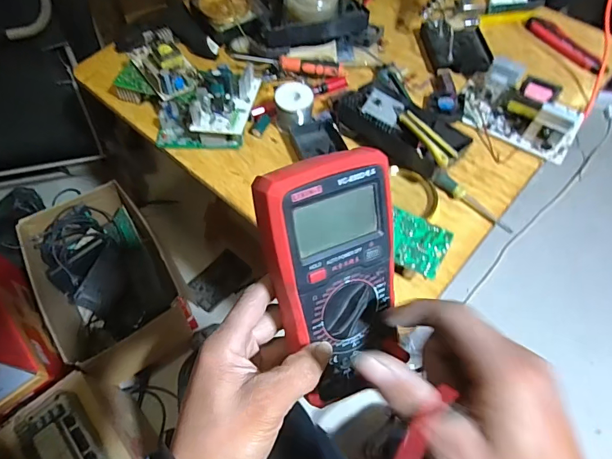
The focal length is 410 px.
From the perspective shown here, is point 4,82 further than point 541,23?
Yes

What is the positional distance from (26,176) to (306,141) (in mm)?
944

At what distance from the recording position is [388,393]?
8.75 inches

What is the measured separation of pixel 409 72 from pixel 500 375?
54.0cm

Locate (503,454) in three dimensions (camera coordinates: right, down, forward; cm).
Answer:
(9.6, 10.9, 20.6)

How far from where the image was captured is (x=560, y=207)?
1188mm

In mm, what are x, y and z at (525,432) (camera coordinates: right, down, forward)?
(107, 99, 207)

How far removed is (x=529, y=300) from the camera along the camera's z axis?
1.102 m

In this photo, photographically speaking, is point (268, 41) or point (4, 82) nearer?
point (268, 41)

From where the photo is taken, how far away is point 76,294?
0.852 m

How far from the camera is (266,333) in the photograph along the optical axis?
0.307 meters

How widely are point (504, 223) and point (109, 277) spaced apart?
1058mm

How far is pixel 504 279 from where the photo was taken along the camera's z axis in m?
1.116

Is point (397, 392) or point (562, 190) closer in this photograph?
point (397, 392)

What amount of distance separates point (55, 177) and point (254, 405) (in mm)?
1181

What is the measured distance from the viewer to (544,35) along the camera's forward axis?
68.7 centimetres

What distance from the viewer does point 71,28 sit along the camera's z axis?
0.781 m

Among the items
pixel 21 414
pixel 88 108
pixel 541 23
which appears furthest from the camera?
pixel 88 108

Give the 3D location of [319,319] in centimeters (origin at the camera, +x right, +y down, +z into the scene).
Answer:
(0.9, 6.2, 28.4)

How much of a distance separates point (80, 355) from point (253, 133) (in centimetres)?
62.1

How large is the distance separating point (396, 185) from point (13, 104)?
1.005m

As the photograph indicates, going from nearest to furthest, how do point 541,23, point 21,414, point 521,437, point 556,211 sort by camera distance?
point 521,437
point 21,414
point 541,23
point 556,211

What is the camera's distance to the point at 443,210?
1.746 ft
